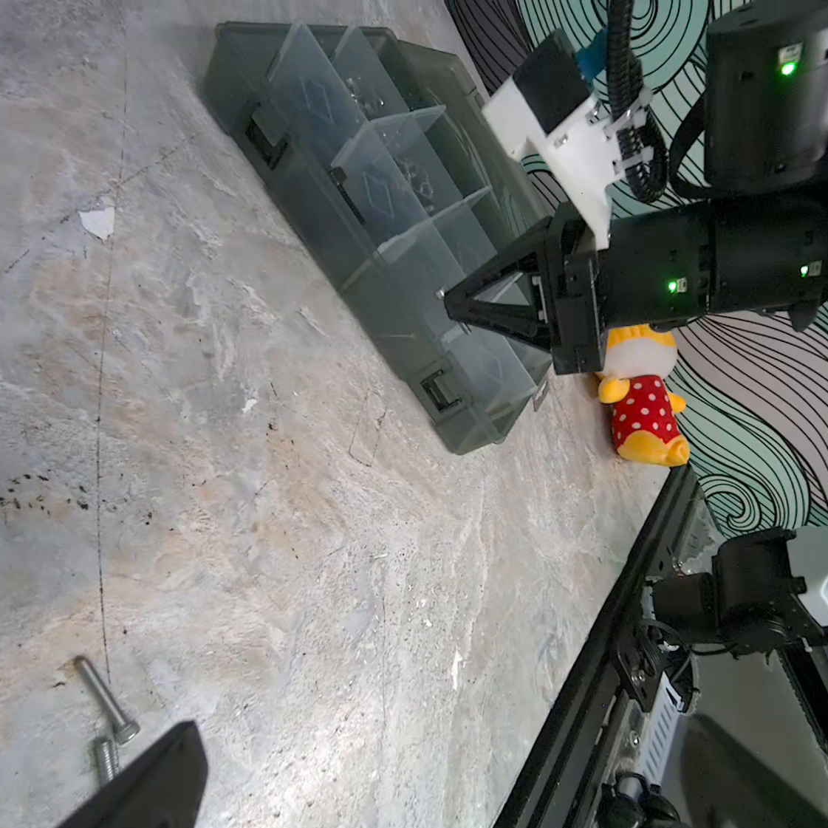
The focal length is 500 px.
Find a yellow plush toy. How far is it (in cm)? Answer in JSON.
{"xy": [640, 361], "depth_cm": 57.1}
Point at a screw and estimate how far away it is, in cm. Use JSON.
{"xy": [127, 727], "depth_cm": 20.0}
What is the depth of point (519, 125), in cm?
21.4
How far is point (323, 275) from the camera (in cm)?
35.5
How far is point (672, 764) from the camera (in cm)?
46.6
